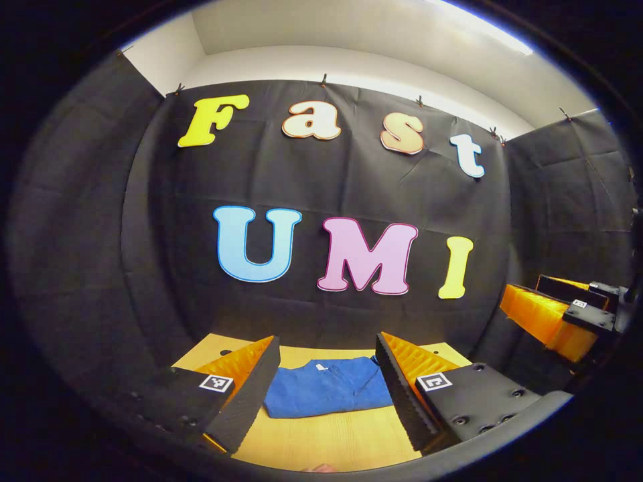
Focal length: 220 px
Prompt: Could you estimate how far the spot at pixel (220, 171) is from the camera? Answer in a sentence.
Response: In camera coordinates, the spot at pixel (220, 171) has a depth of 0.732 meters.

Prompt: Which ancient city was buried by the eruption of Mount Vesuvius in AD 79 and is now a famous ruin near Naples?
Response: Pompeii

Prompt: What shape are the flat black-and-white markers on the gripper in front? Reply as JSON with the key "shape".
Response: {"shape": "square"}

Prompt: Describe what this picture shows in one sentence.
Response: A fisheye view past two gripper jaws shows a folded blue garment on a light wooden table, with colourful letters spelling "Fast UMI" on a black curtain behind it and another orange and black gripper at the right.

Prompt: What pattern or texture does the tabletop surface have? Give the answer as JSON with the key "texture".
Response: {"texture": "light wood grain"}

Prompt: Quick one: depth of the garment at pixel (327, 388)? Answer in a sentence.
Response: Along the camera's viewing axis, the garment at pixel (327, 388) is 0.555 meters out.

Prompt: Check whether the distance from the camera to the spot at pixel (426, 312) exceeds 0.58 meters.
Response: yes

